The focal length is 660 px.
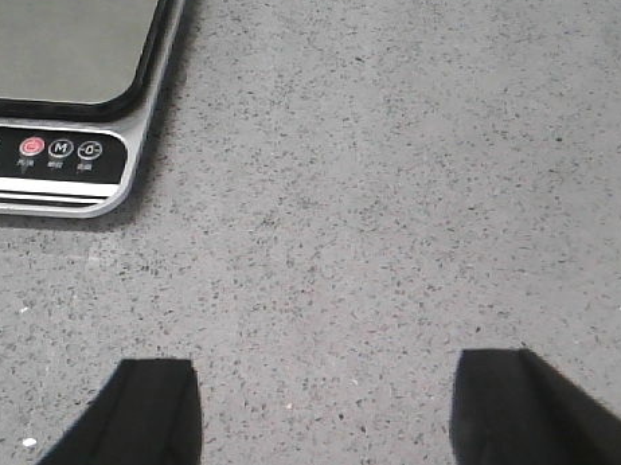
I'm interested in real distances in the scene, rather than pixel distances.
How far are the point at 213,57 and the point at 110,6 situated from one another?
0.213 feet

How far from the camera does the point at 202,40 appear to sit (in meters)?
0.415

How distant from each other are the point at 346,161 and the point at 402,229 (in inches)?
2.06

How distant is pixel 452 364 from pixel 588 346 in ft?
0.205

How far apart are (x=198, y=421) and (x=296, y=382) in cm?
18.2

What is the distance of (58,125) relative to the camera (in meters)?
0.342

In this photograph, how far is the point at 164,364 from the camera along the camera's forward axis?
10.2 centimetres

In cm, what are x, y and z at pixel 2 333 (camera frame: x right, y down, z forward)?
(-13.8, 4.5, 29.8)

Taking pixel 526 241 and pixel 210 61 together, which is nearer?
pixel 526 241

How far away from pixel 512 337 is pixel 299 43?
225 millimetres

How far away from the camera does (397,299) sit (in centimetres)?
31.2

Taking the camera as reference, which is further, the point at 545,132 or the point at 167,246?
the point at 545,132

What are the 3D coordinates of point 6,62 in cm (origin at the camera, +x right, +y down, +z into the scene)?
(-16.0, -8.9, 34.9)

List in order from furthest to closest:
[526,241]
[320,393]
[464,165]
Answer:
1. [464,165]
2. [526,241]
3. [320,393]

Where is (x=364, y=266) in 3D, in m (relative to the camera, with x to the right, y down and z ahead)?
(0.026, 0.017, 0.321)

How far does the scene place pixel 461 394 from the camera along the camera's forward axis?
10.4cm

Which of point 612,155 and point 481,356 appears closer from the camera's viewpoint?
point 481,356

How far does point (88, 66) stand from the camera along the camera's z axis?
347mm

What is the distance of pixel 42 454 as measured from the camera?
0.881ft

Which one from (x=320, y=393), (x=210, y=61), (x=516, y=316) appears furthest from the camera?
(x=210, y=61)

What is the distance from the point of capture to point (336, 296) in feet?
1.022

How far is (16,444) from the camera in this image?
27.1cm

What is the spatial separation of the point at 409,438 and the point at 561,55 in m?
0.265
